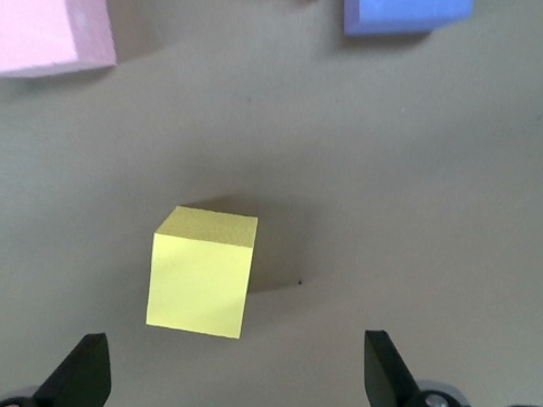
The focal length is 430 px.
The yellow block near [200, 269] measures 6.0 centimeters across.
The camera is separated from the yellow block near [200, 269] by 26.2 centimeters.
